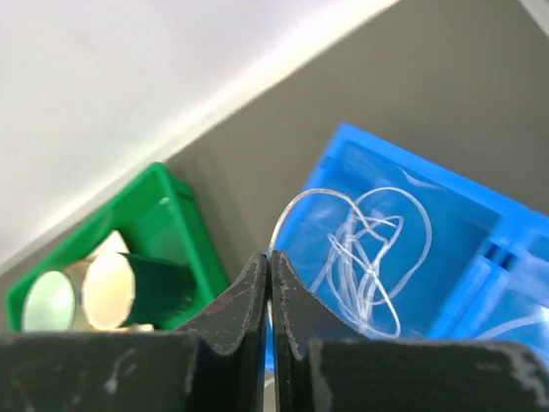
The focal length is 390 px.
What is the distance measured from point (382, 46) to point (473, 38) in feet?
0.31

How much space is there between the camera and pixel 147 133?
563 mm

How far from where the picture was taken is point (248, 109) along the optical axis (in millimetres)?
518

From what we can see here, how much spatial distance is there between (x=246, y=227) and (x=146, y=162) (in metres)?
0.22

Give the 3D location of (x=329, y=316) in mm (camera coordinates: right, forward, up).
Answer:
(12, 86, -25)

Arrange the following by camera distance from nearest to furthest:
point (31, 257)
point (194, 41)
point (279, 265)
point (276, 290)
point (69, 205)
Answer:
1. point (276, 290)
2. point (279, 265)
3. point (194, 41)
4. point (69, 205)
5. point (31, 257)

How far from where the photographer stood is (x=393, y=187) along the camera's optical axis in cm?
39.5

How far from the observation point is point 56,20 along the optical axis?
373 mm

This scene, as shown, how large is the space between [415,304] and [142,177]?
1.182 ft

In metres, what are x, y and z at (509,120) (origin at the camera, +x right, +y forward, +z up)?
(0.223, 0.361, 0.082)

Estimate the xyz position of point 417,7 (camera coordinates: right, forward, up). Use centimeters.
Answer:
(16.0, 42.7, 22.2)

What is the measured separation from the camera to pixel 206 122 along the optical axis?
0.55m

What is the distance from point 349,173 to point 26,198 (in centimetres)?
52.1

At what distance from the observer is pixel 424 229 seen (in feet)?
1.23

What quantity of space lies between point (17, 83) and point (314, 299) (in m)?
0.46

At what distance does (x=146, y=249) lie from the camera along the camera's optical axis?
55.8cm

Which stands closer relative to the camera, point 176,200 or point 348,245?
point 348,245

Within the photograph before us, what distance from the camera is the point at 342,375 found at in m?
0.03

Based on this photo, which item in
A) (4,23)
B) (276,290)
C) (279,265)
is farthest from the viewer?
(4,23)

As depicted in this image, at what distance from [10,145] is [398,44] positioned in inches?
19.54

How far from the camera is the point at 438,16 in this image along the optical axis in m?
0.41

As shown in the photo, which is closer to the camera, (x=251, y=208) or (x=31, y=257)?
(x=251, y=208)

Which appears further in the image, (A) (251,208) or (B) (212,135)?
(B) (212,135)
